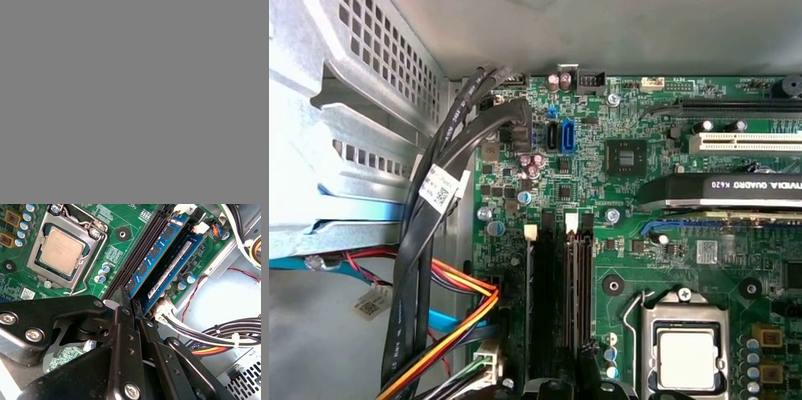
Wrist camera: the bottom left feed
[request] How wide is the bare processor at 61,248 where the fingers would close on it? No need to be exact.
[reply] 3 cm.
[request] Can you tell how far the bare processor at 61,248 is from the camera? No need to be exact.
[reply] 16 cm.
